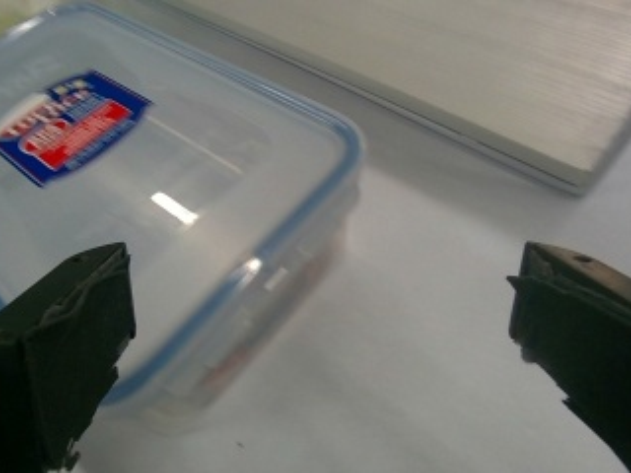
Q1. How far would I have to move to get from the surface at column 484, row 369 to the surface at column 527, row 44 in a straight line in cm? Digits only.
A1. 19.4

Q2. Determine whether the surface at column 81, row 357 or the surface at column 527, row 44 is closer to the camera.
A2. surface at column 81, row 357

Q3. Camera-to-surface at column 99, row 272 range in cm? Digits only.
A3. 7.5

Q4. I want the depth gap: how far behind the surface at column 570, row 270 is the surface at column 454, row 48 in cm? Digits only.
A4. 17.8

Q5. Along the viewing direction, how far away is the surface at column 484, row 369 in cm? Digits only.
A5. 17.0

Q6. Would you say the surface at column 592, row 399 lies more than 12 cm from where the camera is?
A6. Nope

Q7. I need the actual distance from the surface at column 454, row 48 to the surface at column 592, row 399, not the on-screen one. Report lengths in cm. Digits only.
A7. 23.3

